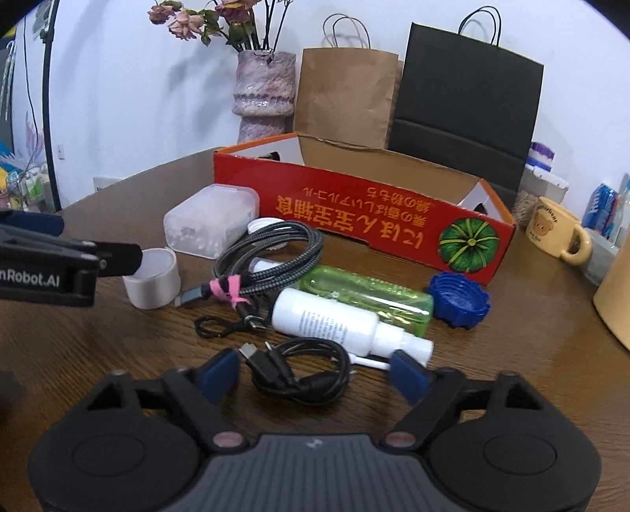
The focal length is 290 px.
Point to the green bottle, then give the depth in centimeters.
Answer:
(366, 294), 19.1 centimeters

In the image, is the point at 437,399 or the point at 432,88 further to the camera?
the point at 432,88

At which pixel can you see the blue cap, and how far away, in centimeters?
[459, 294], 22.1 centimeters

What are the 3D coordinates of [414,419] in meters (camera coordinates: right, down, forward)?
(0.025, 0.034, 0.065)

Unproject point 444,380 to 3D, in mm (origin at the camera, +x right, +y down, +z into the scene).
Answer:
(42, 31, 85)

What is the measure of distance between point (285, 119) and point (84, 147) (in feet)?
3.446

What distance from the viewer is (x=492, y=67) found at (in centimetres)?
33.2

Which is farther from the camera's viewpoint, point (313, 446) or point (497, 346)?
point (497, 346)

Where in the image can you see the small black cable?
(299, 372)

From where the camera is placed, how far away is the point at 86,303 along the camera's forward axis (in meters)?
0.085

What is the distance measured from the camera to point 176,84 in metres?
0.652

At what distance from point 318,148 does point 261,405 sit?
17.94 inches

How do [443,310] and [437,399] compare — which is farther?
[443,310]

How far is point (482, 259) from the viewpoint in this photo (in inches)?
10.05

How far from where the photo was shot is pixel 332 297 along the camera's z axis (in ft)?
0.621

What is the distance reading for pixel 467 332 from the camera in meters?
0.211

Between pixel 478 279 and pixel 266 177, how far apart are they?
0.246 metres

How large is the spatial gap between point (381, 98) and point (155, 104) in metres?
0.715

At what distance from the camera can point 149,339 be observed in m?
0.170

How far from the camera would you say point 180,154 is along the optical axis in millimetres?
783
